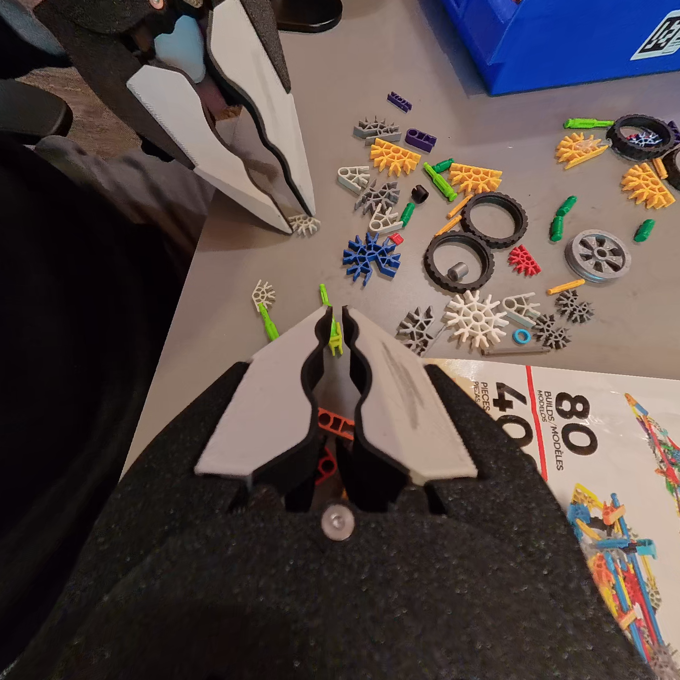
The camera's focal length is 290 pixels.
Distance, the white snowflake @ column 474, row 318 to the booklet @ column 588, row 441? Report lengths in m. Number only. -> 0.09
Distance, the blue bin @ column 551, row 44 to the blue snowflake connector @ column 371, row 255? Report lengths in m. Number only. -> 0.21
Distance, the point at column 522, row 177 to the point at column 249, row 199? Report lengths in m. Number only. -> 0.20
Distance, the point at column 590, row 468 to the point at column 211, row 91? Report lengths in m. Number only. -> 0.30
